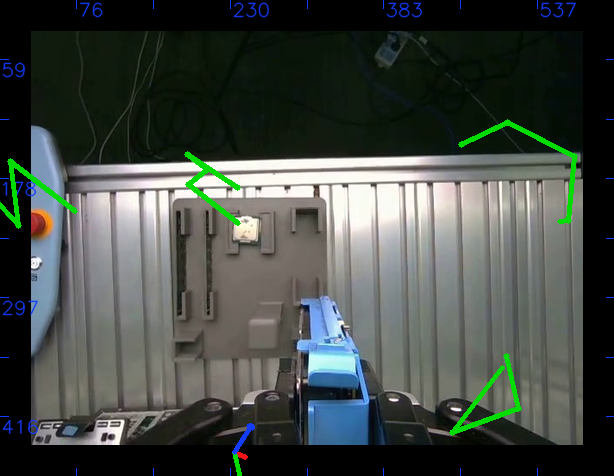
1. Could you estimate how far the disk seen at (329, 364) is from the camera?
About 12.4 cm
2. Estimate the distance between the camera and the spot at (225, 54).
About 128.6 cm
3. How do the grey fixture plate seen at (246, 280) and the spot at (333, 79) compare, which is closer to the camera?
The grey fixture plate seen at (246, 280)
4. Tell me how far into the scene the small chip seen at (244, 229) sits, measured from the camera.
About 44.8 cm
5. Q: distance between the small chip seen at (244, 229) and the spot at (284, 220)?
About 5.4 cm
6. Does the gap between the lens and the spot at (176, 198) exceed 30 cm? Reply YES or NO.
YES
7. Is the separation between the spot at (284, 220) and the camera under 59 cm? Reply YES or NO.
YES
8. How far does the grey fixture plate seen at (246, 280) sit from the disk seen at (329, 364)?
About 34.7 cm
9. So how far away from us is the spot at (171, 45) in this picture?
About 128.5 cm
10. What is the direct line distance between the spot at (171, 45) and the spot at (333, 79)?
About 63.1 cm
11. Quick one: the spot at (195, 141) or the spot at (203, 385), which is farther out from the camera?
The spot at (195, 141)
